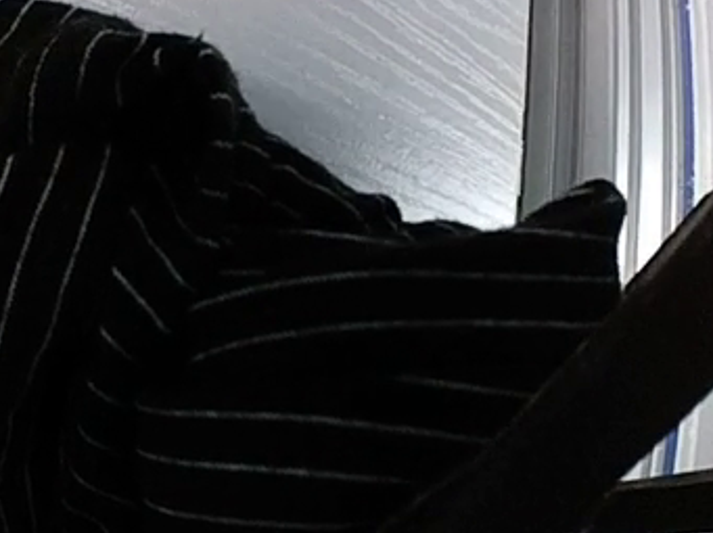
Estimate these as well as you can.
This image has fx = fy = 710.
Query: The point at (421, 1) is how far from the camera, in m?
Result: 0.136 metres from the camera.
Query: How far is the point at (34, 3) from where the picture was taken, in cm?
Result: Looks like 7.7 centimetres.
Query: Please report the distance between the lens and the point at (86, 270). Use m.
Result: It's 0.075 metres away.
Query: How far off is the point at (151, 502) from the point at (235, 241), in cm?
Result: approx 3.2 centimetres
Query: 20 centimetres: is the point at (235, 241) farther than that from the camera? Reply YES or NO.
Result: NO
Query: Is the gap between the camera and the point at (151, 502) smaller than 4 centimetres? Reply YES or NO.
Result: NO
